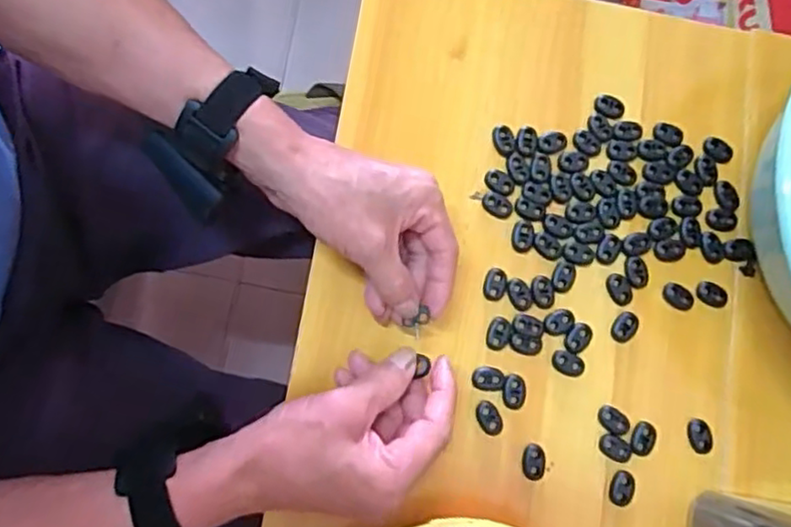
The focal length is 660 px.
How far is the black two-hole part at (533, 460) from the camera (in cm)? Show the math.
Edges: (534, 443), (532, 481)
Actual size ≈ 2.6 cm
Size in pixels = √((534 - 532)² + (481 - 443)²) = 38 px
Distance from the camera = focal length · actual size / size in pixels = 660 · 2.6 / 38 = 45.2 cm
